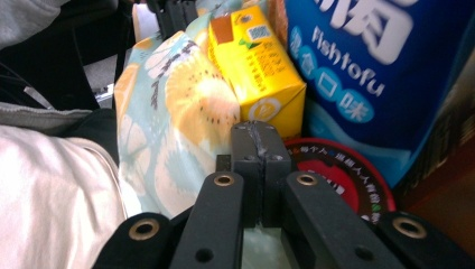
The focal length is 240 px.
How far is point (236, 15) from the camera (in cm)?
13.1
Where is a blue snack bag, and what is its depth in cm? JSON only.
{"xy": [381, 55], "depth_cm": 7.7}
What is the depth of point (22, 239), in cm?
15.8
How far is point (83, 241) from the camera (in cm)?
18.4
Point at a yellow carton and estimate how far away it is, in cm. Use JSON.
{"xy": [258, 62], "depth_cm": 10.7}
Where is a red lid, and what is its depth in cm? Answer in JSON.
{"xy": [342, 173], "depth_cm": 10.7}
